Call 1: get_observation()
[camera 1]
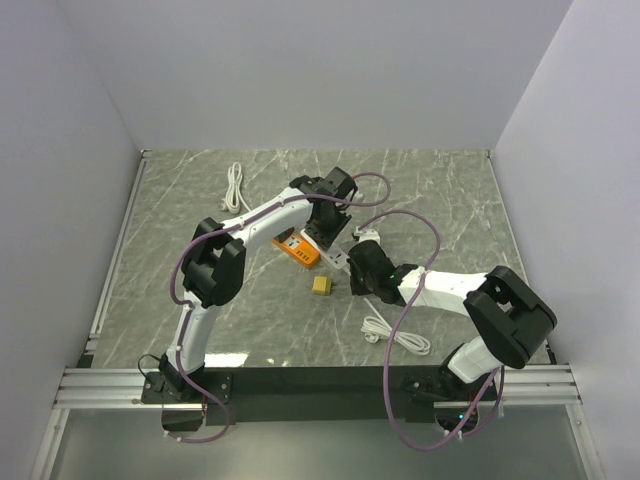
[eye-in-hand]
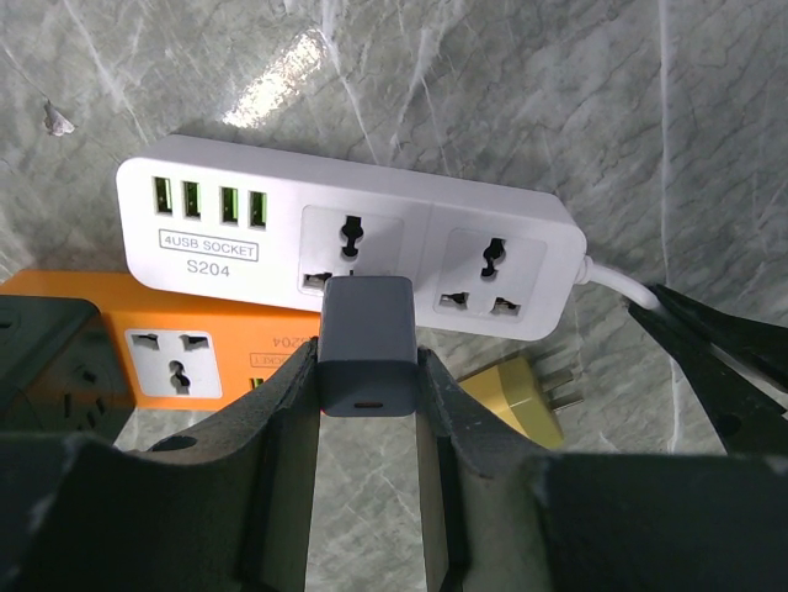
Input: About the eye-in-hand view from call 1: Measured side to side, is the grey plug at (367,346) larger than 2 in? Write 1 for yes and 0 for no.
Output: 0
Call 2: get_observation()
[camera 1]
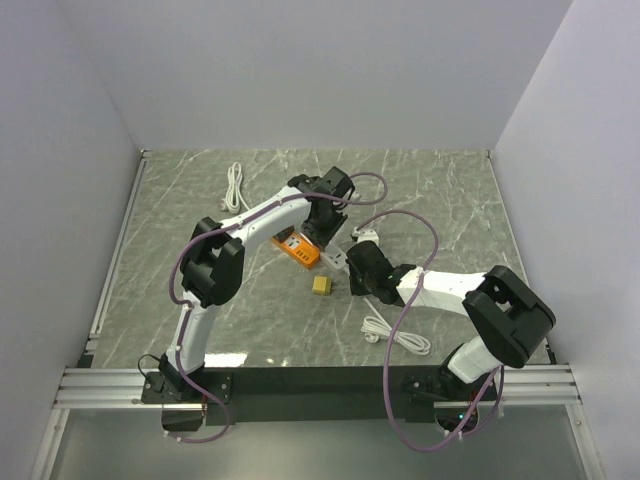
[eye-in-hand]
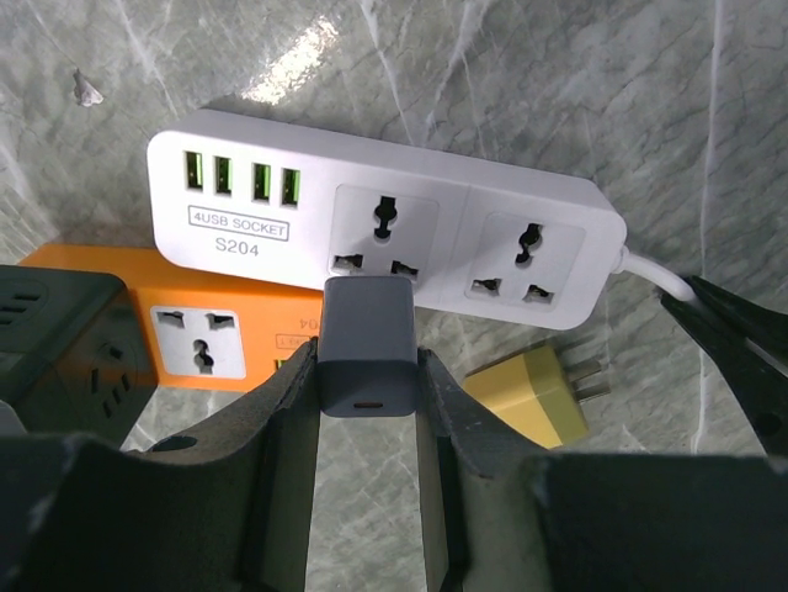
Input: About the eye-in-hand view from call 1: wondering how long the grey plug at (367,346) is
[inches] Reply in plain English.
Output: 1.7 in end to end.
